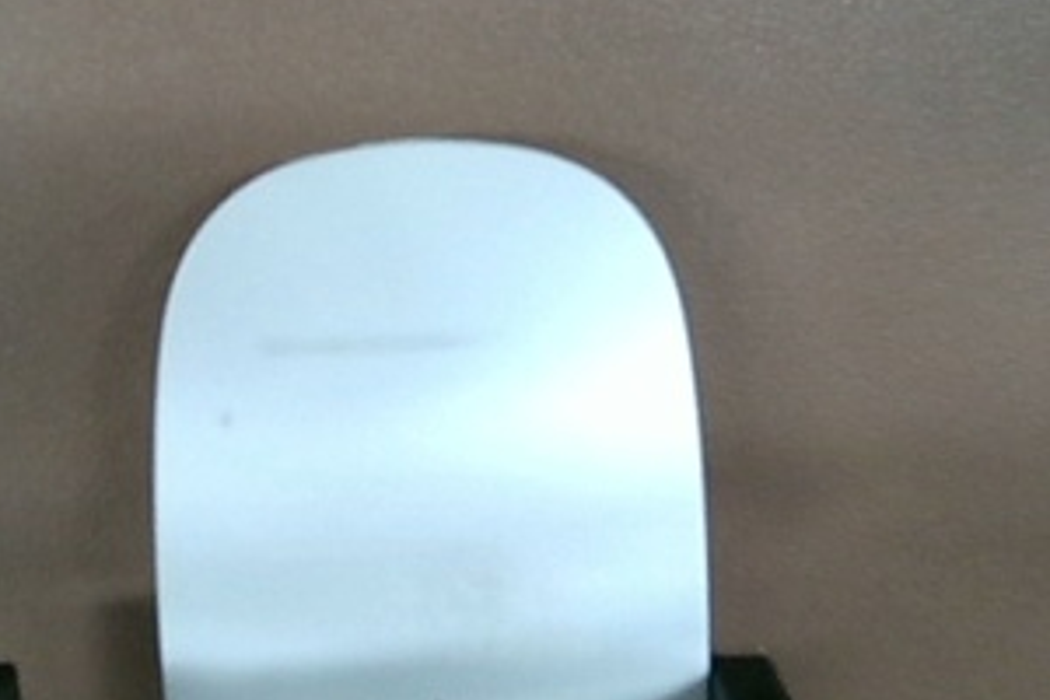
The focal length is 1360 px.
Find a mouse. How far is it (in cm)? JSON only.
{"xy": [432, 491], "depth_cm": 13.7}
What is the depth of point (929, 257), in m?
0.158
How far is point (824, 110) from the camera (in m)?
0.156
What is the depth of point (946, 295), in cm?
15.8
